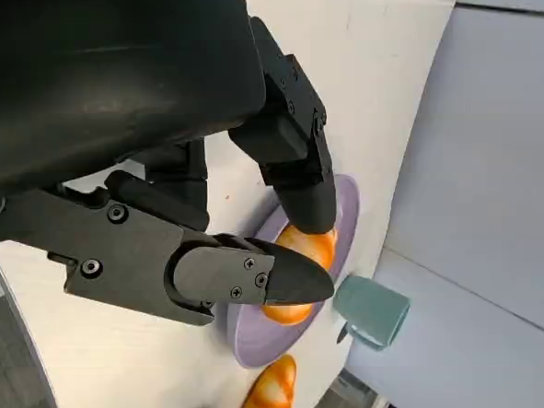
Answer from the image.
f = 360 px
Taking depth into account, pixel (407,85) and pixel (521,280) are 329 mm apart.
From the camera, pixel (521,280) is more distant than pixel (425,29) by 96 mm.
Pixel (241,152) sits 247 mm from the camera.
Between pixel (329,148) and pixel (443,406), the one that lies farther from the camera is pixel (443,406).
